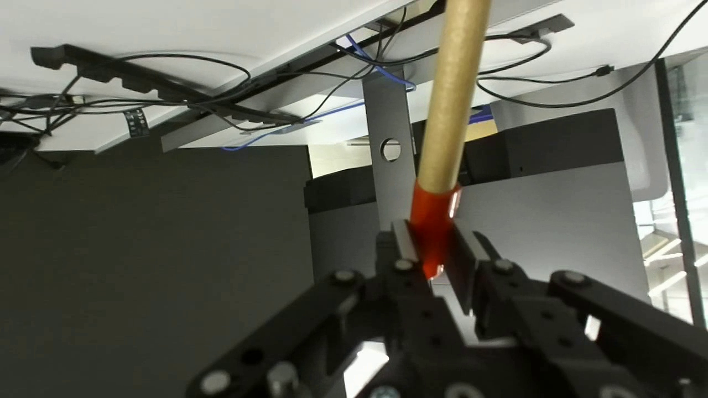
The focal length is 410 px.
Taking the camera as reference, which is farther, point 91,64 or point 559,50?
point 559,50

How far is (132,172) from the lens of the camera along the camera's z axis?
3.491 ft

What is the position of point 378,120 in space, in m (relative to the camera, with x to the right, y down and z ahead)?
(0.042, -0.134, 0.689)

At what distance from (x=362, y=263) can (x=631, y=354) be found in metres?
0.734

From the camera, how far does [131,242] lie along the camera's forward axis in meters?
1.052

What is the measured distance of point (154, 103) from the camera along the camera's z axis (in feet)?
1.898

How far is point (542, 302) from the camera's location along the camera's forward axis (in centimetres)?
10.2

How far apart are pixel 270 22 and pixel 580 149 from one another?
468 millimetres

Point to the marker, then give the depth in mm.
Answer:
(451,111), 133 mm

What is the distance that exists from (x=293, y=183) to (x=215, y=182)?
308 mm

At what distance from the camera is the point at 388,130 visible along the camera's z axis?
67.8cm

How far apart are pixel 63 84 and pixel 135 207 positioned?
63.5 centimetres

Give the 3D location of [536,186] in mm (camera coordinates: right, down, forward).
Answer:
(282, -19, 625)

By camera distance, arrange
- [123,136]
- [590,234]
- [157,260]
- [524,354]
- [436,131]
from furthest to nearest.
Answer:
[157,260] → [123,136] → [590,234] → [436,131] → [524,354]

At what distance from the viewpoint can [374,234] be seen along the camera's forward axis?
80.9cm

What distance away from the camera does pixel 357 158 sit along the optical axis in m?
2.047

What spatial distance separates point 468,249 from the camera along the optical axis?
0.464 ft
